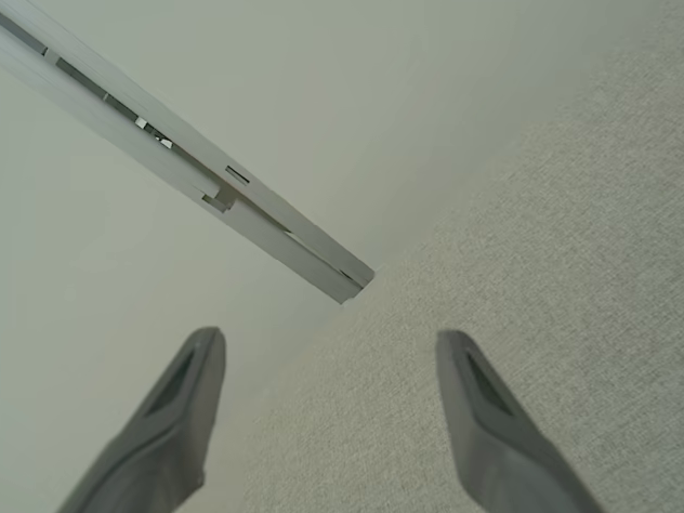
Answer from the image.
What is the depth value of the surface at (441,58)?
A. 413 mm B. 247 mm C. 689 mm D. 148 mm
C
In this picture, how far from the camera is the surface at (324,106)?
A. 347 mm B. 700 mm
B
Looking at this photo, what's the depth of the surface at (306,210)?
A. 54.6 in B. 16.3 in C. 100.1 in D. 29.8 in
D
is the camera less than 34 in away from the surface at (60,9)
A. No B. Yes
B
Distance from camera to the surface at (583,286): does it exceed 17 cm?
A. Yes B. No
A
